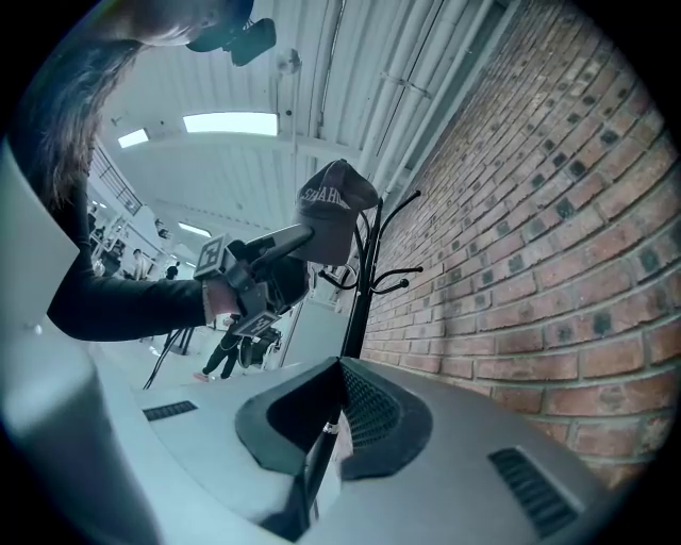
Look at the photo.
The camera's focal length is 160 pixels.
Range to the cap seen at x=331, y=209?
The depth is 25.2 centimetres.

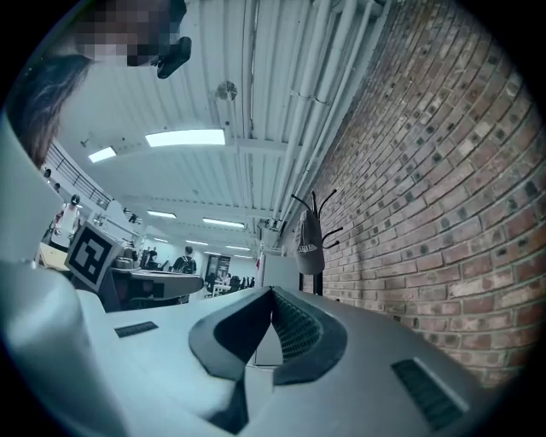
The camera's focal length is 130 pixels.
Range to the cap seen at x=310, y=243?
The depth is 52.4 centimetres.

